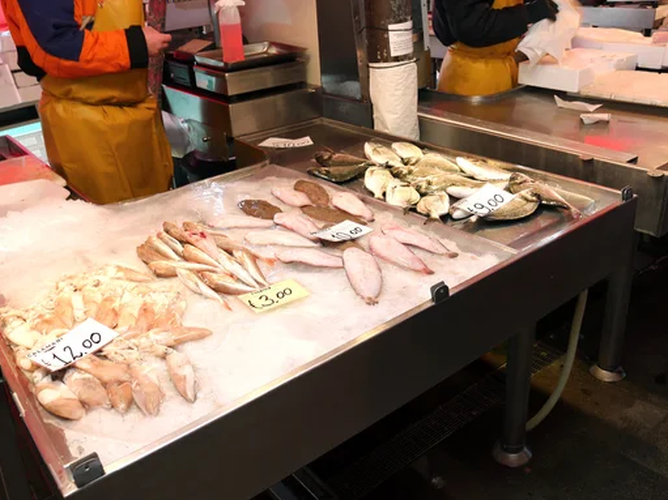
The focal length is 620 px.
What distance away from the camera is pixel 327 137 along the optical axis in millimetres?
2579

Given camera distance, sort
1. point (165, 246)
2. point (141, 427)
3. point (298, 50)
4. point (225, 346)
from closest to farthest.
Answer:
point (141, 427)
point (225, 346)
point (165, 246)
point (298, 50)

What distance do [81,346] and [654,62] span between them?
3070 millimetres

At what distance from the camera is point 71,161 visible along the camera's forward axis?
256cm

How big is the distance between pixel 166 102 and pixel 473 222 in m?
2.23

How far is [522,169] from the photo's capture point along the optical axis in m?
1.94

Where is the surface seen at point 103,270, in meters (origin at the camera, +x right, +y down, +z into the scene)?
(-0.55, 0.05, 1.47)

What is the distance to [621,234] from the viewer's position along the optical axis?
1.79 metres

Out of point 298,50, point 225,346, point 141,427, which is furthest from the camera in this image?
point 298,50

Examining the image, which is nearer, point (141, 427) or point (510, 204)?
point (141, 427)

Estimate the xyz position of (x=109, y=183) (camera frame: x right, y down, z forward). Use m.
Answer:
(-0.94, -0.28, 2.59)

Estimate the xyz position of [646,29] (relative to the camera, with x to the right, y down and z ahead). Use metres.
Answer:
(2.24, -1.58, 4.43)

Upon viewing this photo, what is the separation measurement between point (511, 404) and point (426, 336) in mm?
811

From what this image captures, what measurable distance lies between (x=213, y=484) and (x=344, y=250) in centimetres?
66

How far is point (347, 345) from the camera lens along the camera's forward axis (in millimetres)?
1195

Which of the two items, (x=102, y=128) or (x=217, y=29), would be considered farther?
(x=217, y=29)

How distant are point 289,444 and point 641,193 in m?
1.42

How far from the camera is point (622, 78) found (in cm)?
282

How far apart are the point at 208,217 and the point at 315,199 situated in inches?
12.5

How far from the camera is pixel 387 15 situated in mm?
2392

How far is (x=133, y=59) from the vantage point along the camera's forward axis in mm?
2293

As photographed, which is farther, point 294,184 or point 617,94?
point 617,94

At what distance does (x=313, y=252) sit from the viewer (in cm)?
150
